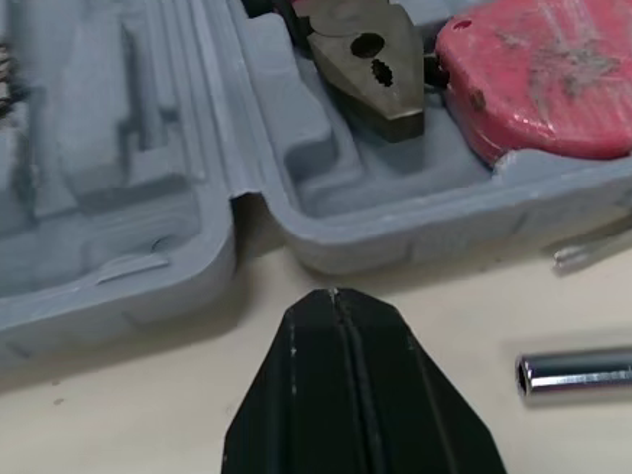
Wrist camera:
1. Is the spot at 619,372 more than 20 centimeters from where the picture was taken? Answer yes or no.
no
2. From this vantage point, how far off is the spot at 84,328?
11.8 centimeters
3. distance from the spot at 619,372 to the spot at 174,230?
10.6 centimeters
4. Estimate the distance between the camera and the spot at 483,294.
13.3 centimeters
